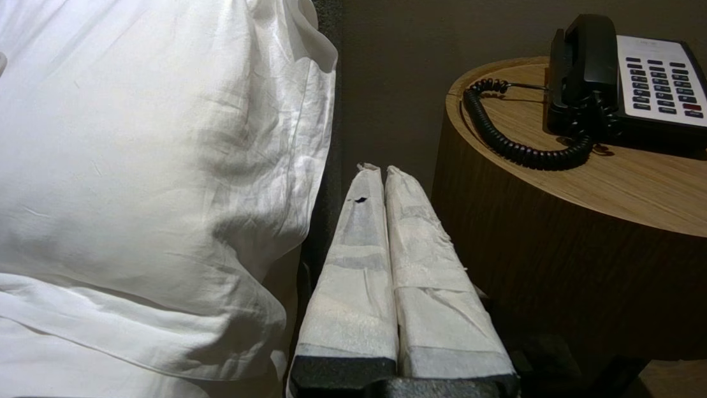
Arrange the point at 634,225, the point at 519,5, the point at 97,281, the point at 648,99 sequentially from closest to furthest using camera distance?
the point at 97,281 → the point at 634,225 → the point at 648,99 → the point at 519,5

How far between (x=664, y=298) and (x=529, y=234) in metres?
0.118

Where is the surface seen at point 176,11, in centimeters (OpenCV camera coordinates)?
(-17.3, -18.3, 40.1)

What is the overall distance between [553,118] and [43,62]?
48.8 cm

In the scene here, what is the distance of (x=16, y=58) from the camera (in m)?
0.355

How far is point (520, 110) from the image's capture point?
49.7 cm

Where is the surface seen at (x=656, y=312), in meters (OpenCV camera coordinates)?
(0.264, 0.099, 0.364)

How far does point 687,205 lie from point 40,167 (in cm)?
50.6

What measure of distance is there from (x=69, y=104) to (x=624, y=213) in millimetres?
447

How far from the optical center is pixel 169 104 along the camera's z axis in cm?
32.1

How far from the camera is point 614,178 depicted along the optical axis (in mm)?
386

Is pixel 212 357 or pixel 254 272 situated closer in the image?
pixel 212 357

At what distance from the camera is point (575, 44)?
495 mm

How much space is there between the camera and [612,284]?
0.362 metres

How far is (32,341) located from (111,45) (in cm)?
24.9

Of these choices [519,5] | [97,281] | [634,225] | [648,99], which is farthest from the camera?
[519,5]

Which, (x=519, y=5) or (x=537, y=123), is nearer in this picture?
(x=537, y=123)

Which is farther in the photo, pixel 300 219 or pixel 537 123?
pixel 537 123

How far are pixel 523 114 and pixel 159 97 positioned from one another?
38.9 cm

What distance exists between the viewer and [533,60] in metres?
0.611

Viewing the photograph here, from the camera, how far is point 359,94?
78.8 cm

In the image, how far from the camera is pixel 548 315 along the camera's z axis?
41.4cm

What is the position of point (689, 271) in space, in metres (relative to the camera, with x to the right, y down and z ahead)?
(0.268, 0.058, 0.333)
